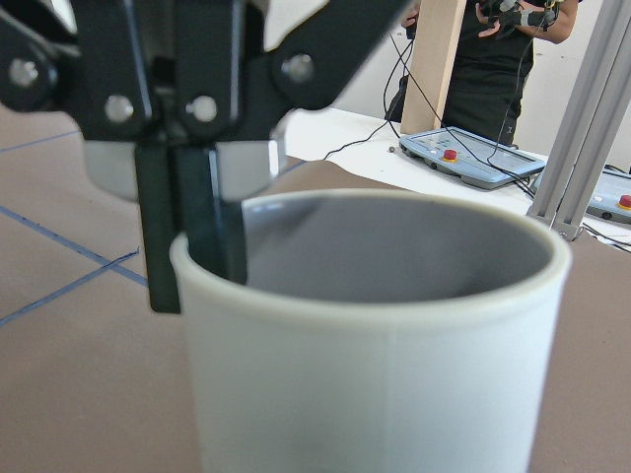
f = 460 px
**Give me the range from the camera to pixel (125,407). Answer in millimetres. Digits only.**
343

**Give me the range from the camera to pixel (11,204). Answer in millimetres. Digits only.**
596

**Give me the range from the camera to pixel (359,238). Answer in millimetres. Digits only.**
149

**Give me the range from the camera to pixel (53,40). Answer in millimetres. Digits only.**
112

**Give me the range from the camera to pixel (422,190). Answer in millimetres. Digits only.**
974

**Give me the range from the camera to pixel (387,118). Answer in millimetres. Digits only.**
1369

